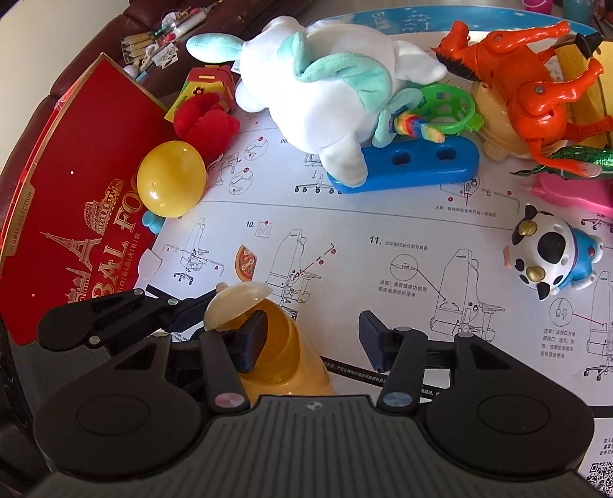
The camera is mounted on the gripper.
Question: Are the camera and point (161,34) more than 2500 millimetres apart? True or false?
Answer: False.

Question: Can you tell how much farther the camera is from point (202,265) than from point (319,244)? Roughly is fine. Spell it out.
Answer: Fifty-two millimetres.

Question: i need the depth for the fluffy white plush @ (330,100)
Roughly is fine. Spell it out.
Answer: One hundred ninety-five millimetres.

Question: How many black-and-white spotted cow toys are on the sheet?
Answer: One

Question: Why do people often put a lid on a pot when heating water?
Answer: A lid traps heat, so the water boils faster.

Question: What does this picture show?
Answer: A black robotic gripper reaches over a printed instruction sheet scattered with colorful toys.

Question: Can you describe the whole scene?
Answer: Assorted toys, including a plush animal, an orange figure and a spotted cow, lie on a white sheet printed with chair assembly diagrams. A red box with gold printing stands on the left, and a black gripper is in the foreground by a yellow-orange object. Dark brown leather upholstery is visible in the background.

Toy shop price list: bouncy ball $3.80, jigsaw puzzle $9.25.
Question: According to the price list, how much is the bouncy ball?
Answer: $3.80

